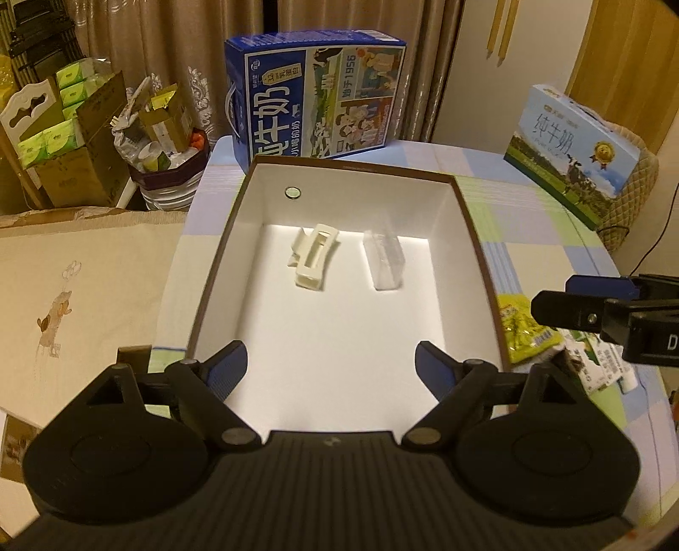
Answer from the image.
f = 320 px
Which of the surface at (x=504, y=33) and the surface at (x=511, y=333) is at the greater distance from the camera? surface at (x=504, y=33)
What's the camera's distance to the surface at (x=454, y=166)? I need it in millimetres. Leave out the unit. 586
From where the camera is, is the surface at (x=336, y=28) the more distant one compared to the surface at (x=321, y=174)? Reply YES or NO. YES.
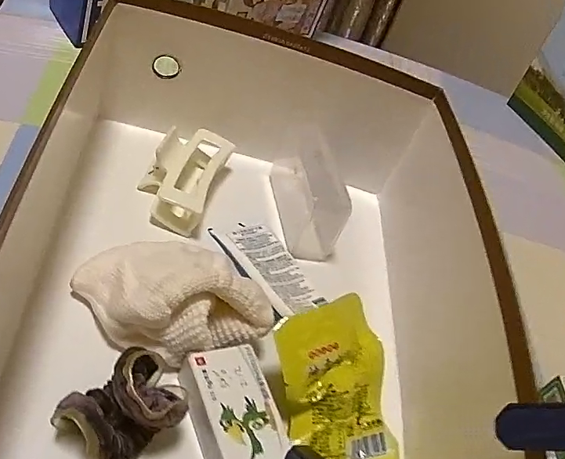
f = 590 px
Which of the surface at (x=45, y=366) and the surface at (x=48, y=99) is at the greater distance from the camera? surface at (x=48, y=99)
What's the camera's distance to the surface at (x=44, y=261)? I need it in millimetres. Leave out the unit. 330
From where the camera is, is the surface at (x=333, y=307) the more distant one compared to the surface at (x=316, y=161)? Reply YES or NO. NO.
